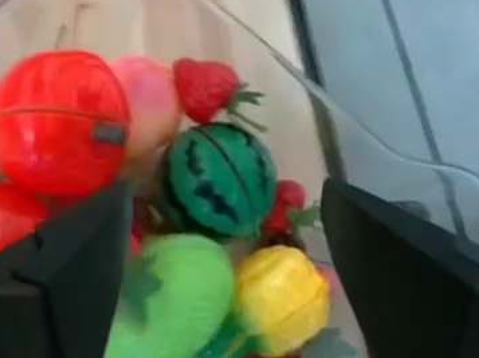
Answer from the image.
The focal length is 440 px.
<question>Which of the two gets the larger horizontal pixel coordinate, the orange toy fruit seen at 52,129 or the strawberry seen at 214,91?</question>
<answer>the strawberry</answer>
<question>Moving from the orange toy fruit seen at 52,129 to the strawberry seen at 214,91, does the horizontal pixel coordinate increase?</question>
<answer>yes</answer>
